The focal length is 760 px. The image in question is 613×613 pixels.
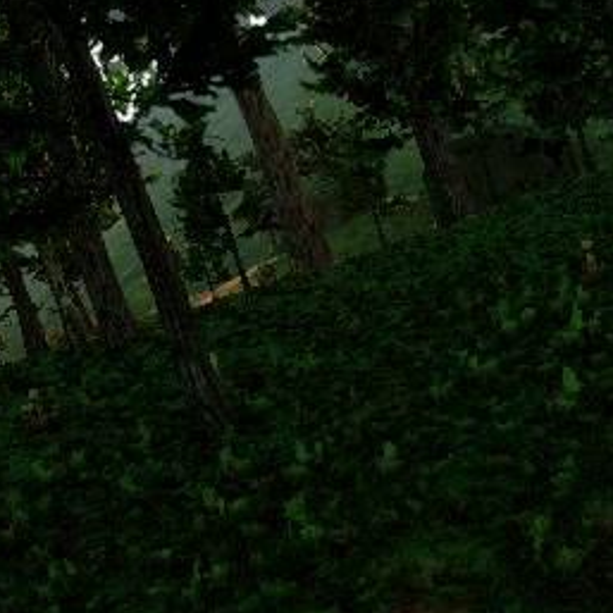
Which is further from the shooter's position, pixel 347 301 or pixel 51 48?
pixel 347 301

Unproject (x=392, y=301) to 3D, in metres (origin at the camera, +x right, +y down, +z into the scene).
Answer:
(1.83, -0.11, 15.53)

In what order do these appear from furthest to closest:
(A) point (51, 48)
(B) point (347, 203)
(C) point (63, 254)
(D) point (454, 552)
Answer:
(C) point (63, 254) > (B) point (347, 203) > (A) point (51, 48) > (D) point (454, 552)

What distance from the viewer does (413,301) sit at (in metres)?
14.9

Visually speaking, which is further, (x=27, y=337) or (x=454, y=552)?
(x=27, y=337)

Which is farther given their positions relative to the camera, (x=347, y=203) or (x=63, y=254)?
(x=63, y=254)

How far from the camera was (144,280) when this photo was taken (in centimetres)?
6143

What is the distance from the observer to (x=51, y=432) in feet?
45.5

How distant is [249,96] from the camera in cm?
3166

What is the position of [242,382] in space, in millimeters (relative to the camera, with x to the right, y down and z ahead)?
(-1027, 1321, 13739)

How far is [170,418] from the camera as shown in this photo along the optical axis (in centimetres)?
1299

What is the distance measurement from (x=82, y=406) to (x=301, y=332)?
4.14 meters

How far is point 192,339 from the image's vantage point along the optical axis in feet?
36.6

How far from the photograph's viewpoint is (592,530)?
6133mm

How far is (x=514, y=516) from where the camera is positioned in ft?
22.5

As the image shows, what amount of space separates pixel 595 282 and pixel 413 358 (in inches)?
122

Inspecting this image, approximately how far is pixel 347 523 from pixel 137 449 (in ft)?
16.8

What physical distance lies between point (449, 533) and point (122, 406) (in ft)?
27.6

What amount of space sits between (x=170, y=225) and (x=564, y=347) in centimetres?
6141

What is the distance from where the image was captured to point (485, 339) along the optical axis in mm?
10927

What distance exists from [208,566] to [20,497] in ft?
12.9

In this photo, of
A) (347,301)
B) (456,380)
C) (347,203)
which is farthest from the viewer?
(347,203)

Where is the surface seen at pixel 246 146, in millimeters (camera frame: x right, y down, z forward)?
(-5211, -15368, 74637)
